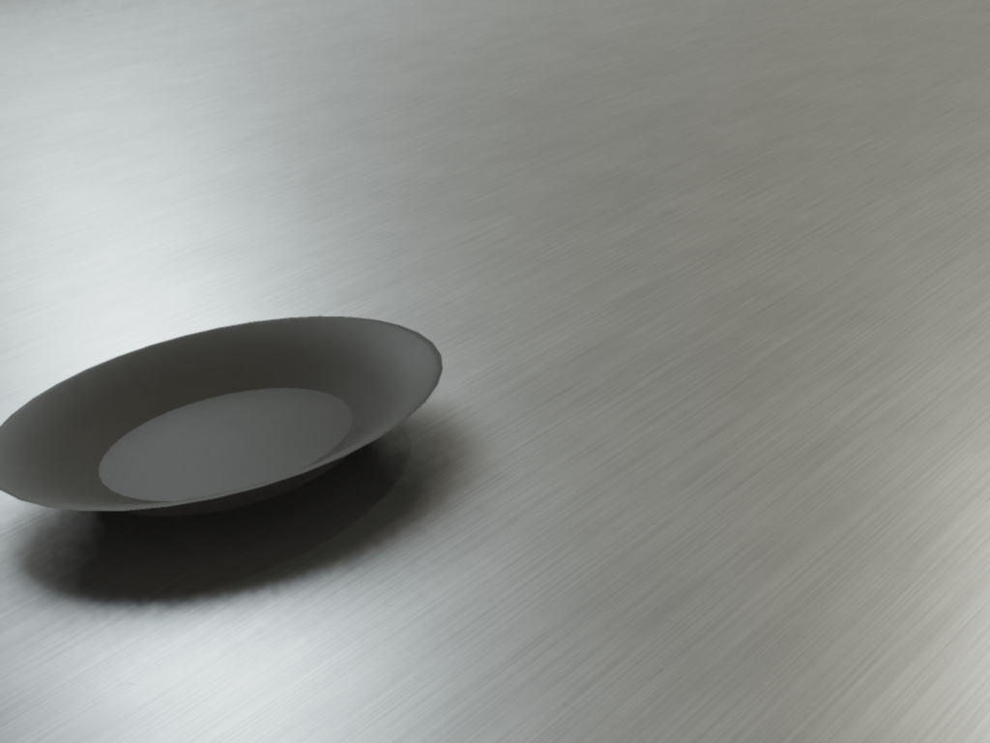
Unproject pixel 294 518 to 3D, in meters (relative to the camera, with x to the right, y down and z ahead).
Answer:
(-0.064, 0.047, 0.453)

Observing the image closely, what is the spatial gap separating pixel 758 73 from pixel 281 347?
20.68 inches

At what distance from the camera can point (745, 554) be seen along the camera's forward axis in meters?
0.391

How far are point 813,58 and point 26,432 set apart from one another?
0.663 metres

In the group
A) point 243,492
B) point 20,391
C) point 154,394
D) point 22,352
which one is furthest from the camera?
point 22,352

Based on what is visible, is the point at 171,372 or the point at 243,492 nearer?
the point at 243,492

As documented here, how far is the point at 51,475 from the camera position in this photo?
484 mm

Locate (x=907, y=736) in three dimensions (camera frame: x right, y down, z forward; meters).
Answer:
(0.090, 0.080, 0.310)

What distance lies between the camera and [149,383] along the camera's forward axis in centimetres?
55.3

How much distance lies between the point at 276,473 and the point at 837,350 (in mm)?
204

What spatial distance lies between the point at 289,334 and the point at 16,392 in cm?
12.7

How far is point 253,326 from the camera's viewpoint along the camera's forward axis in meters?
0.575

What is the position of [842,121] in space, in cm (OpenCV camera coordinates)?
(19.9, -14.3, 81.6)

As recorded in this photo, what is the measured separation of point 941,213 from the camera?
637 millimetres

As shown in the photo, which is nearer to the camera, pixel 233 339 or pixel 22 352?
pixel 233 339

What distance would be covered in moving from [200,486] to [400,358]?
0.092 meters

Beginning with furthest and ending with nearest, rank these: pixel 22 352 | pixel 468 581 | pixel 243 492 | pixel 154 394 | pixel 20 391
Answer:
1. pixel 22 352
2. pixel 20 391
3. pixel 154 394
4. pixel 243 492
5. pixel 468 581

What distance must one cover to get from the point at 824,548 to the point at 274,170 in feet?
1.989

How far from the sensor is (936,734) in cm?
30.9

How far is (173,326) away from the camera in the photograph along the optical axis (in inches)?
25.68

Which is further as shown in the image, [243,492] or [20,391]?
[20,391]

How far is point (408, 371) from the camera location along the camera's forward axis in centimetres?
51.4

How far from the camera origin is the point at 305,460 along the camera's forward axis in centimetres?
48.3
